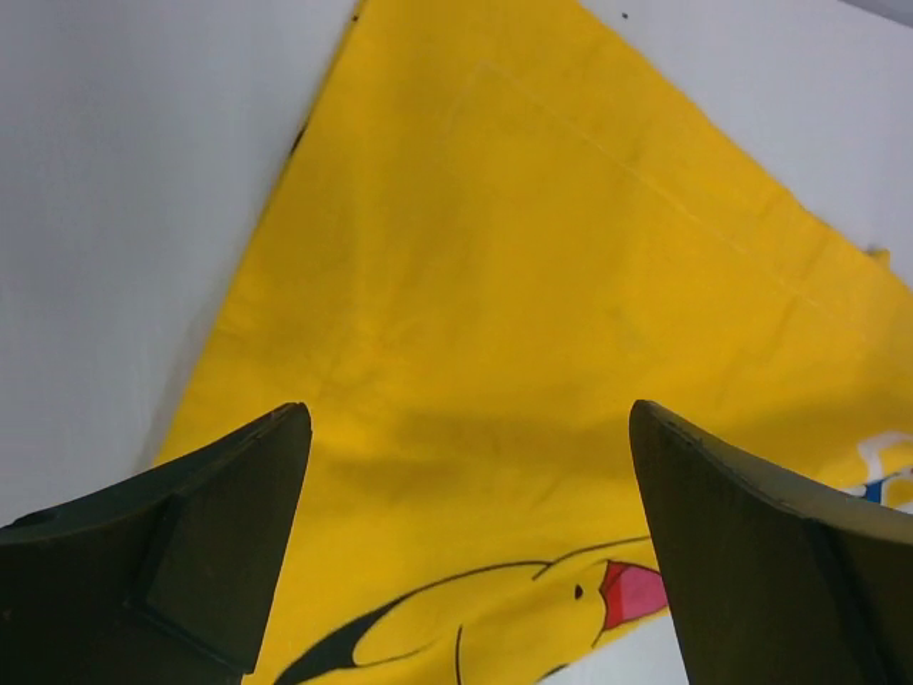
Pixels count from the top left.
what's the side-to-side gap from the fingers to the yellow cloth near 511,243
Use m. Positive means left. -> -0.018
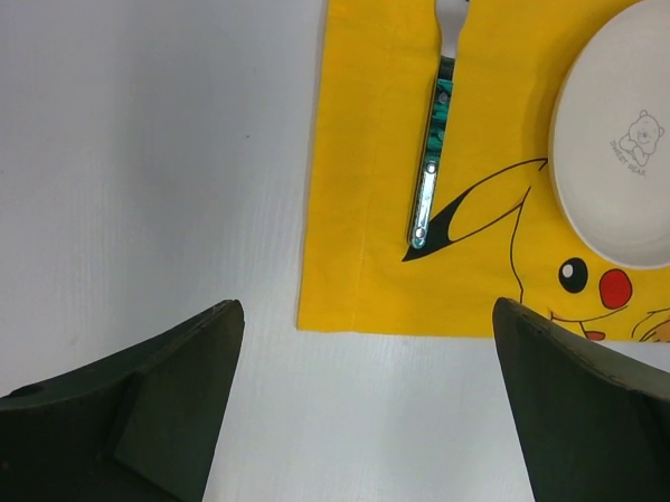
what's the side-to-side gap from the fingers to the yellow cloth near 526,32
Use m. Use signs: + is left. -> -0.111
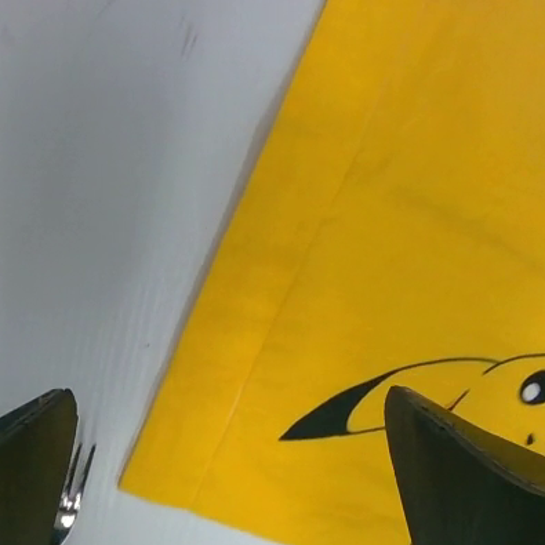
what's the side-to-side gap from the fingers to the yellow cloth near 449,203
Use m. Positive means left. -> -0.117
